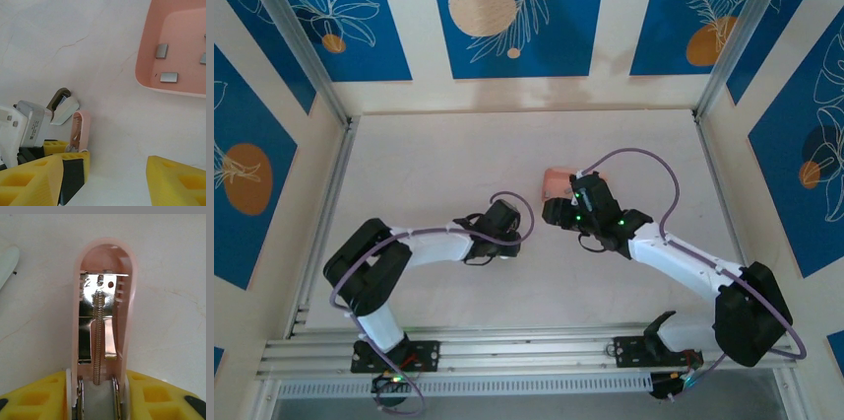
Based on the hand-eye camera, up or down to aim at the pink stapler at pixel (103, 299)?
Up.

what's the side-to-side gap from the fingers to the pink stapler at pixel (103, 299)
Right 3mm.

Estimate depth: the pink stapler at pixel (103, 299).
72mm.

